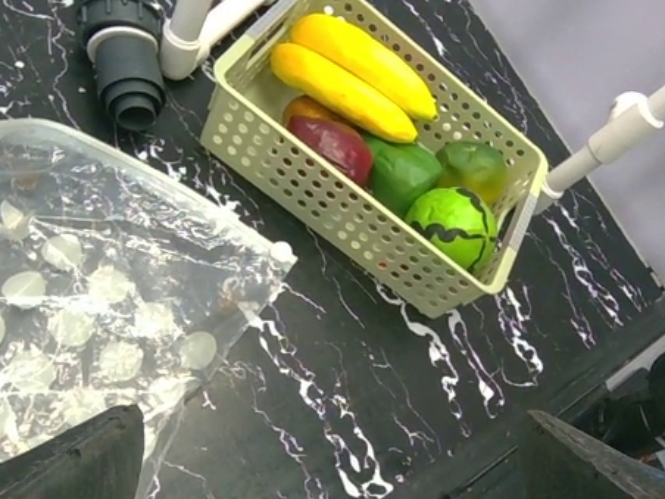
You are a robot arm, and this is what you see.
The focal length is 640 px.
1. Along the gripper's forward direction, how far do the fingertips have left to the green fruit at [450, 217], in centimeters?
33.3 cm
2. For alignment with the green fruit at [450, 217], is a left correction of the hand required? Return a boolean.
false
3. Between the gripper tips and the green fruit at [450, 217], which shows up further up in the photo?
the green fruit at [450, 217]
